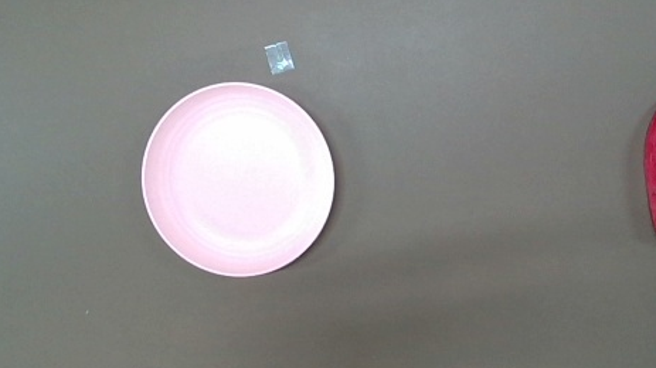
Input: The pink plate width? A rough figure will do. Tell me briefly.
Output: Around 20 cm across.
